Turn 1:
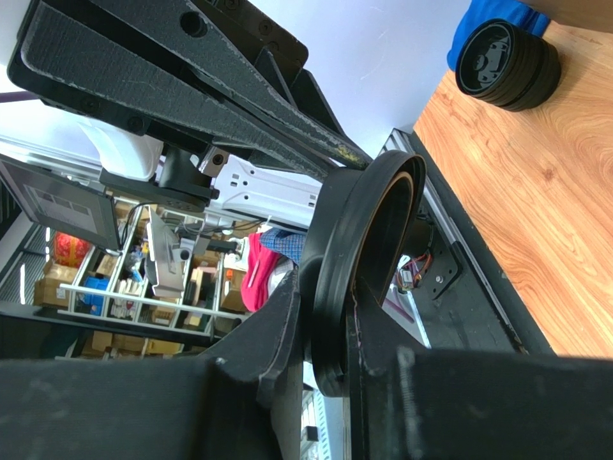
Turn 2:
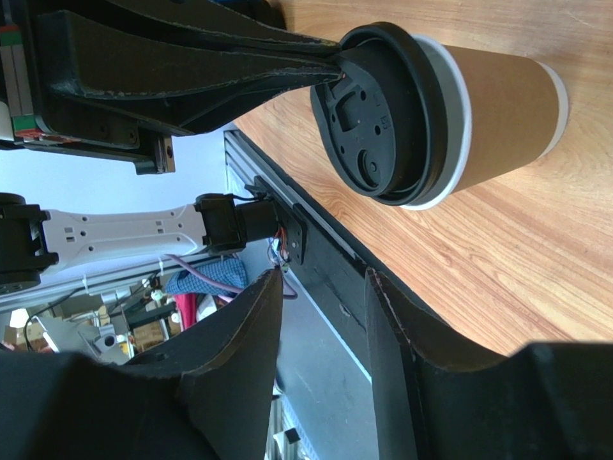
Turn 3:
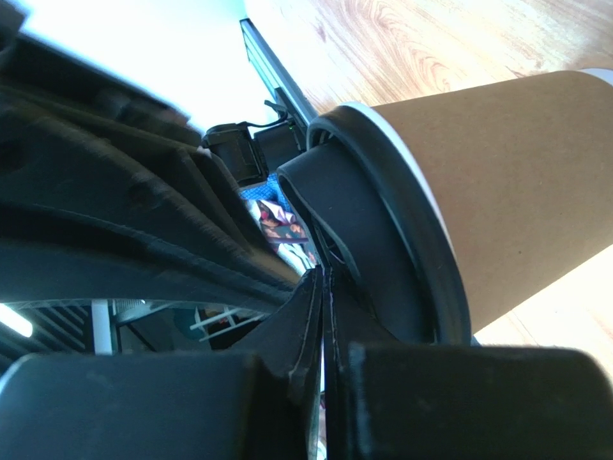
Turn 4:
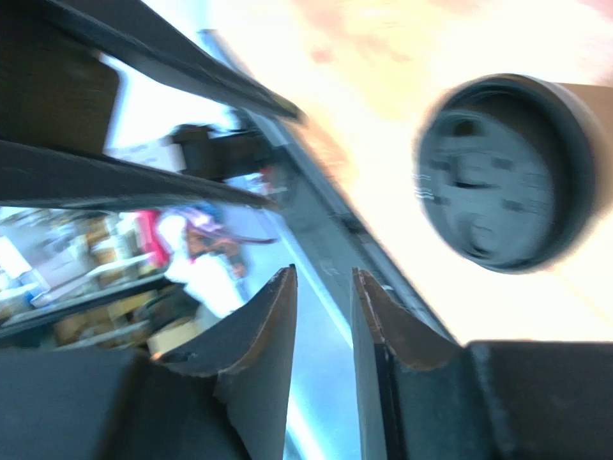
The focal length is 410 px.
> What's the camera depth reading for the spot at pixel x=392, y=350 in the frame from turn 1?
7.7 centimeters.
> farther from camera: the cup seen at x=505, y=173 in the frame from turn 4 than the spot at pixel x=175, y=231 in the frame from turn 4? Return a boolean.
False
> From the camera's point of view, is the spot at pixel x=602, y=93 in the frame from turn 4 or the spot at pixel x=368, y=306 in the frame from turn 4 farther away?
The spot at pixel x=602, y=93 in the frame from turn 4.
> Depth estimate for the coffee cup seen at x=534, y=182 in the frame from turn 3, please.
11.0 centimeters.
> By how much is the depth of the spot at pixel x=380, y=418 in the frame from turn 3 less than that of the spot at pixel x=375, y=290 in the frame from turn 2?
8.8 centimeters.
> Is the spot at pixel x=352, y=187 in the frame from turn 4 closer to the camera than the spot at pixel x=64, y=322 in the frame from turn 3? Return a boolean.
True
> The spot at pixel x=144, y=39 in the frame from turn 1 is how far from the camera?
14.5 centimeters.
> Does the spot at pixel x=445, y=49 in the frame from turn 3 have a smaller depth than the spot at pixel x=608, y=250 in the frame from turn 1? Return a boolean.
True
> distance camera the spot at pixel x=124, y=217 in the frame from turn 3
11.5 centimeters.
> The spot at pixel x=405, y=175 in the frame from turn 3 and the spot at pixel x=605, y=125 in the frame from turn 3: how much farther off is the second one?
2.2 centimeters.
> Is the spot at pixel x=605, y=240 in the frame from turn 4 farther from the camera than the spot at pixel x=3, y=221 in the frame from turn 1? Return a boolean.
False
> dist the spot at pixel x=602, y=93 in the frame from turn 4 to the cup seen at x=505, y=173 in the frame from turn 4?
8.0 centimeters.
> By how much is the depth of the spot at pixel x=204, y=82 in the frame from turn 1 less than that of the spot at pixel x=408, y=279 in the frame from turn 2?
24.7 centimeters.
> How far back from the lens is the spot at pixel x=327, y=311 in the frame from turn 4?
57.2 centimeters.
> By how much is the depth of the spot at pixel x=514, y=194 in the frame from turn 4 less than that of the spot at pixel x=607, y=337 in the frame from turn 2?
6.4 centimeters.
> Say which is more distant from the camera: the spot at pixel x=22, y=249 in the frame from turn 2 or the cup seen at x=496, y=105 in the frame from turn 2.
The spot at pixel x=22, y=249 in the frame from turn 2.
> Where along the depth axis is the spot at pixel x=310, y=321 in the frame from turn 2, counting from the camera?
64.9 centimeters.
